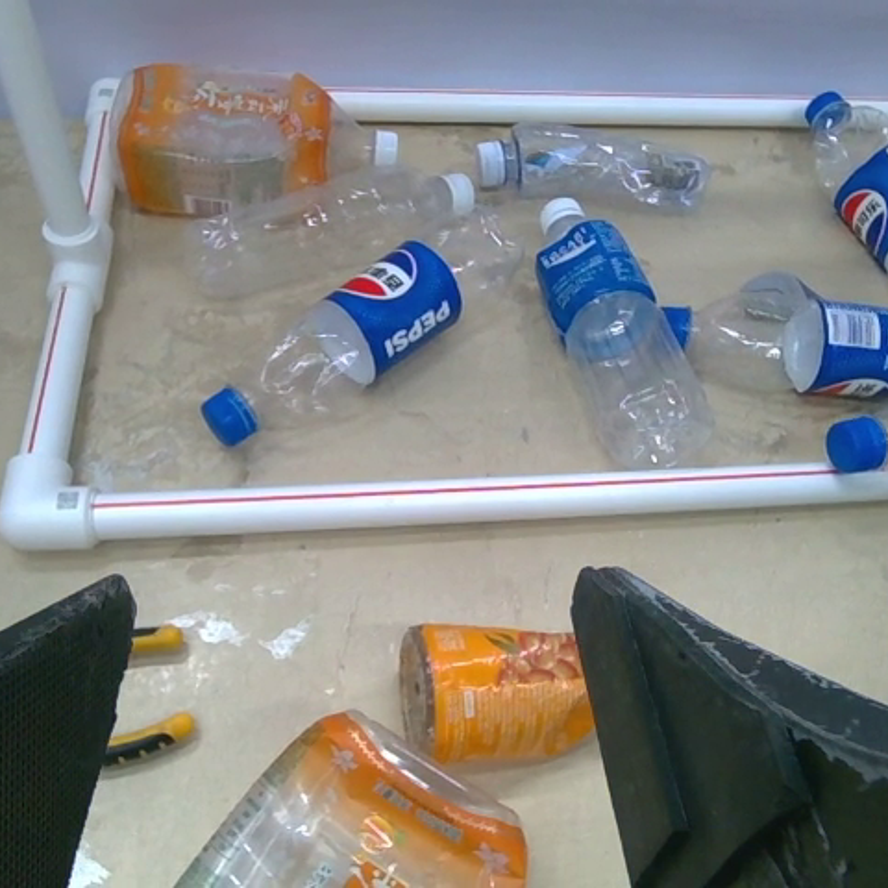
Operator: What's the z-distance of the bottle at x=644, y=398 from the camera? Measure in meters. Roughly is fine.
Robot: The bottle at x=644, y=398 sits about 0.47 m away.
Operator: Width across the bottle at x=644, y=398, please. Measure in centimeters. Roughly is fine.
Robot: 6 cm
